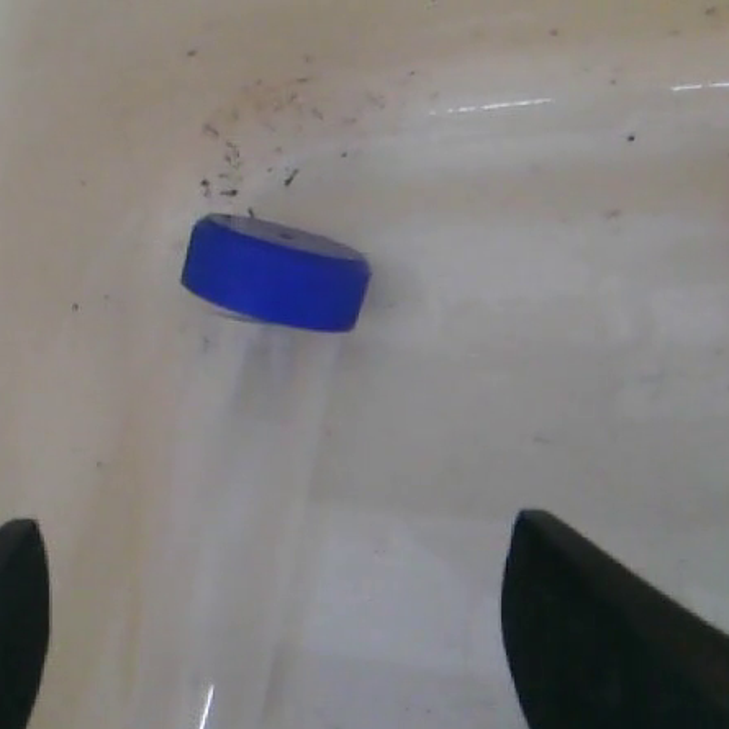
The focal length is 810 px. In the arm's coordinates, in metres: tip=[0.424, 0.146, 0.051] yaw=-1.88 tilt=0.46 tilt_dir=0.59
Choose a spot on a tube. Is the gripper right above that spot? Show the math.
Tube: pixel (248, 541)
Going straight down, the gripper lands at: (364, 489)
Offset right in the picture ≈ -0.025 m
Offset up in the picture ≈ -0.014 m
Picture right, in the arm's axes = (cos(yaw), sin(yaw)) = (cos(-1.88), sin(-1.88)) = (-0.304, -0.953)
Picture up, in the arm's axes = (-sin(yaw), cos(yaw)) = (0.953, -0.304)
Move = offset right · picture right + offset up · picture up = -0.025 · (-0.304, -0.953) + (-0.014) · (0.953, -0.304) = (-0.006, 0.028) m
Target = tip + move = (0.424, 0.146) + (-0.006, 0.028) = (0.418, 0.174) m
Length of the move = √((-0.006)² + 0.028²) = 0.029 m
Lined up (within 0.02 m)? 0.029 ≥ 0.02, so no
